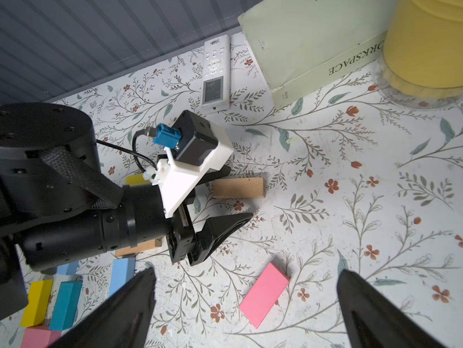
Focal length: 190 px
Q: To come at the white remote from its side facing the gripper, should you approach it from its right or left, in the camera's view?
A: right
Q: To get the white remote sharp after focusing on the pink block at (264, 294), would the focus have to move closer in?
A: no
Q: Which direction in the picture, left or right, would the white remote travel if it were pushed directly away from the gripper?
A: left
